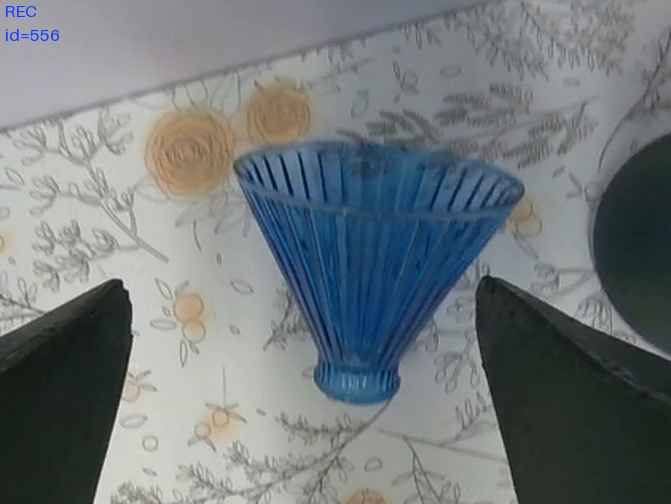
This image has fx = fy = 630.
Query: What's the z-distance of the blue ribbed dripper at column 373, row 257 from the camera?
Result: 7.3 inches
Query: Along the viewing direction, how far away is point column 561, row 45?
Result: 9.8 inches
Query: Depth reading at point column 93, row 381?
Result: 4.8 inches
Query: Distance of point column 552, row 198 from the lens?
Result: 9.7 inches
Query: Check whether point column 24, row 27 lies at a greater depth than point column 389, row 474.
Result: No
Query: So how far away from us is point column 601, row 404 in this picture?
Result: 3.5 inches
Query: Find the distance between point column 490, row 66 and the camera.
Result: 9.9 inches
